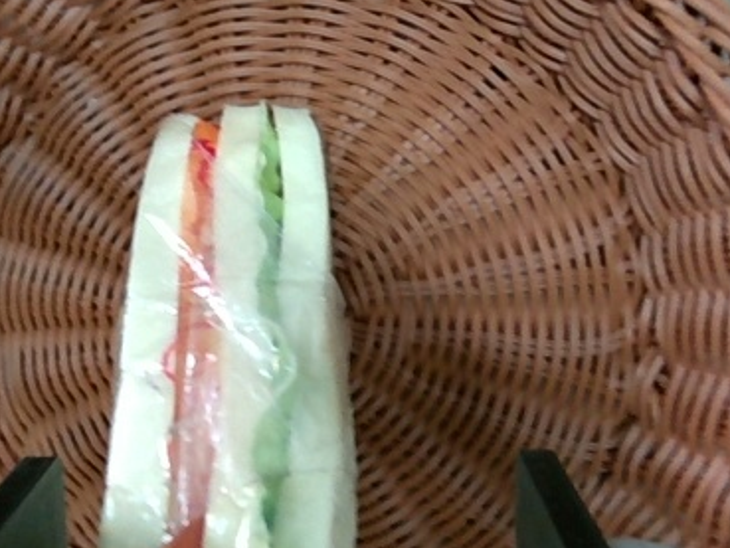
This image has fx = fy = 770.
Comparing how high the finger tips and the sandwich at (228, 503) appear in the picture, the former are higher.
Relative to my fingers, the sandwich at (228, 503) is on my left.
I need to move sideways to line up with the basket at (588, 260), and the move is 87 mm right.
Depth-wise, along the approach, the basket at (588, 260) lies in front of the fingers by 73 mm.
